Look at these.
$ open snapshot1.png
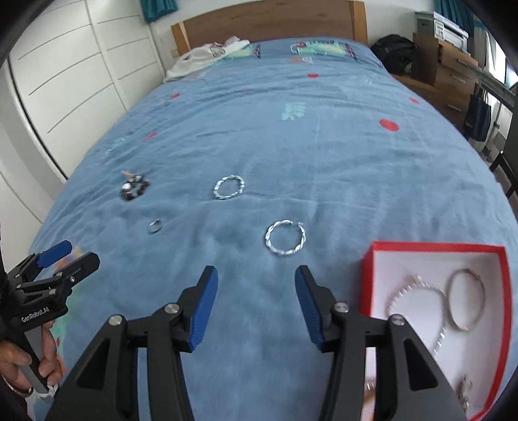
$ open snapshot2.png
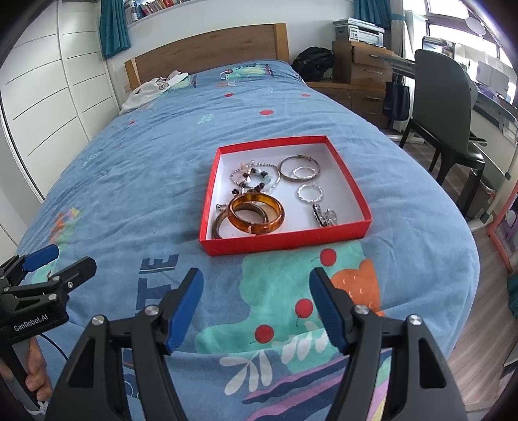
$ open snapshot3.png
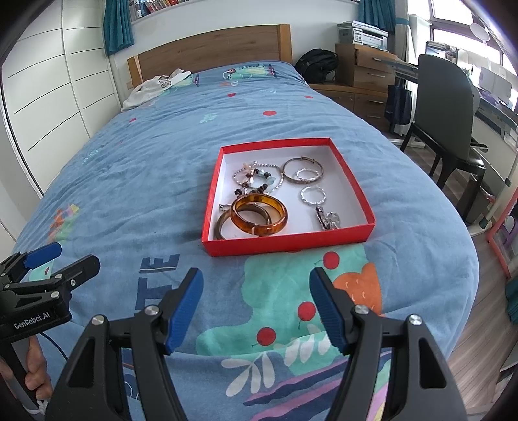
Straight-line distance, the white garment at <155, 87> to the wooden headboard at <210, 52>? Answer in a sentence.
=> The distance of the white garment at <155, 87> from the wooden headboard at <210, 52> is about 617 mm.
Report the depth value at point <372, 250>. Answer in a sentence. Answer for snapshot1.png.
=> The z-distance from the camera to point <372, 250> is 137 mm.
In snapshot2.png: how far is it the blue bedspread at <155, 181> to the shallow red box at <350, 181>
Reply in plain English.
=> Straight-line distance, the blue bedspread at <155, 181> to the shallow red box at <350, 181>: 351 mm.
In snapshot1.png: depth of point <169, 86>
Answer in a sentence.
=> The estimated depth of point <169, 86> from the camera is 847 mm.
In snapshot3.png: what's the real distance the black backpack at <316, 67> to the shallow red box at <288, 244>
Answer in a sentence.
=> Taking depth into account, the black backpack at <316, 67> and the shallow red box at <288, 244> are 1692 mm apart.
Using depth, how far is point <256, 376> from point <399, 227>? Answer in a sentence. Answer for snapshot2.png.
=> The distance separating point <256, 376> and point <399, 227> is roughly 245 mm.
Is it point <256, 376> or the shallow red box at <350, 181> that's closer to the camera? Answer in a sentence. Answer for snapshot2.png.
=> When point <256, 376> and the shallow red box at <350, 181> are compared by distance to the camera, the closer is point <256, 376>.
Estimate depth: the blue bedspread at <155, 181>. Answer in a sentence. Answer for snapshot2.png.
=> The camera's distance to the blue bedspread at <155, 181> comes out to 361 mm.
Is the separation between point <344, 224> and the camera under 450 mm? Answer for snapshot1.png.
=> yep
